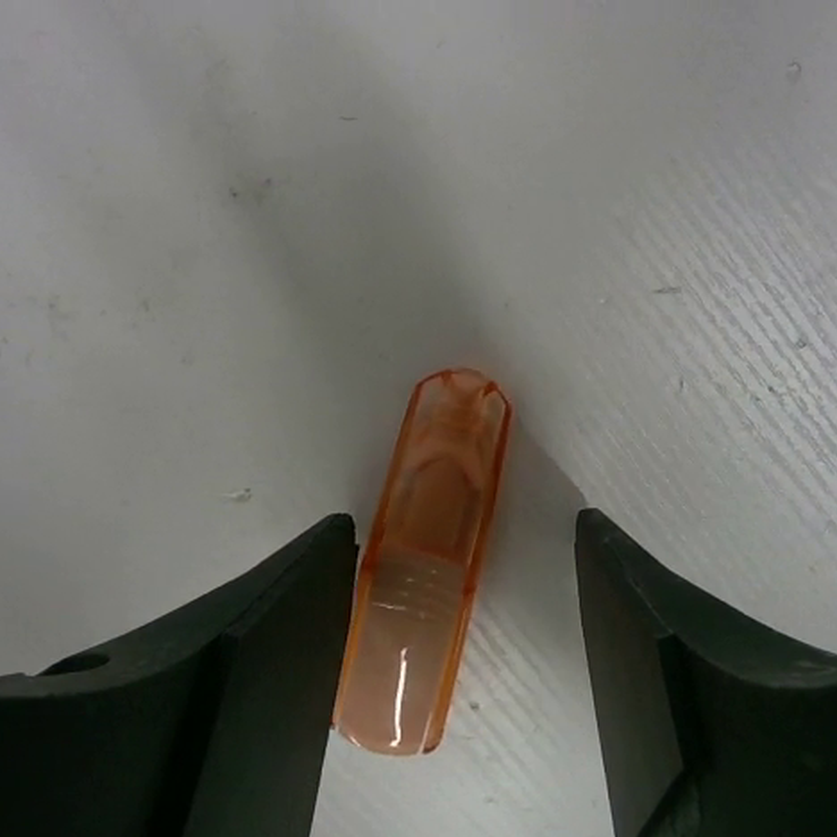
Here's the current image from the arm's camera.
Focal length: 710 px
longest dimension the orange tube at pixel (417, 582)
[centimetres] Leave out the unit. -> 8.3
